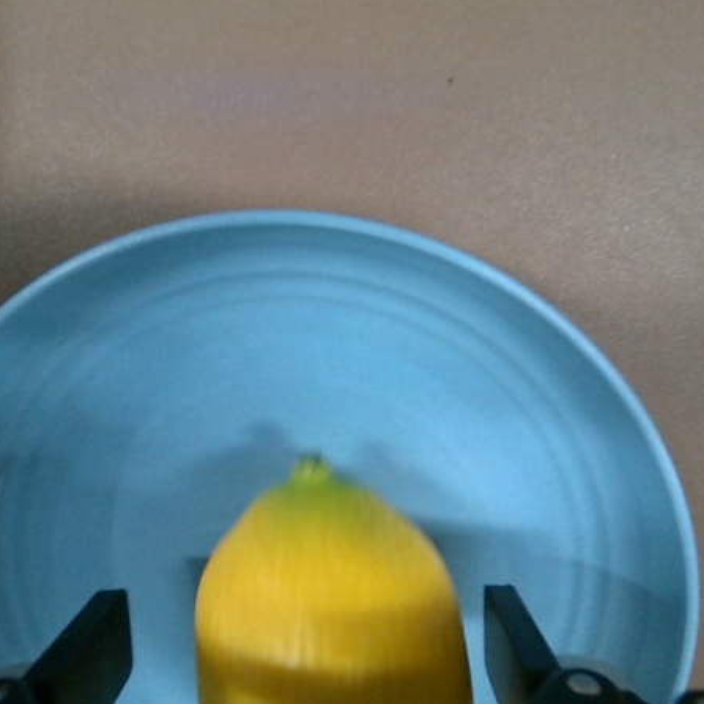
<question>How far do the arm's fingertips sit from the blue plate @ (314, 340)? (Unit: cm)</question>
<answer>roughly 7.0 cm</answer>
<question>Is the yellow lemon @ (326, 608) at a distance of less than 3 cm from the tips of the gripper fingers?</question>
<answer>no</answer>
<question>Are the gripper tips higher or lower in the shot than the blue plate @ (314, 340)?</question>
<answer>lower</answer>
